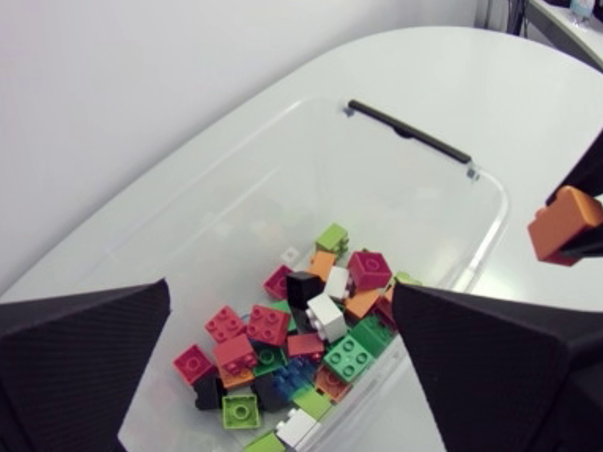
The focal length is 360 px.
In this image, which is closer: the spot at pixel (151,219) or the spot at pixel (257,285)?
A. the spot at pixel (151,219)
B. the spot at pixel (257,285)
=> A
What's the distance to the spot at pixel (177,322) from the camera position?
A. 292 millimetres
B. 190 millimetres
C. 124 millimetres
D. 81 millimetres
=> A
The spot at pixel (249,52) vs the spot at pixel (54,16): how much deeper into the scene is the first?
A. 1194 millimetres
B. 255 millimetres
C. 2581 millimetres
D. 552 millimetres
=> B
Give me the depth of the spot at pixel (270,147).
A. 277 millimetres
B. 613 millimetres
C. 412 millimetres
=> A
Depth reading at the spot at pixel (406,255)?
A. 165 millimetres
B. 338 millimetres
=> B
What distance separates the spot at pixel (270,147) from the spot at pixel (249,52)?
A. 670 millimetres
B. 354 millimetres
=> B
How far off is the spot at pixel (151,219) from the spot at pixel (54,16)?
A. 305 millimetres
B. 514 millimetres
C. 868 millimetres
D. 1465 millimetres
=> A
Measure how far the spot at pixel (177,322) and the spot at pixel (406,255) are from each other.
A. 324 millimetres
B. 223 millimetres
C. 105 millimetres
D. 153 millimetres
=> B
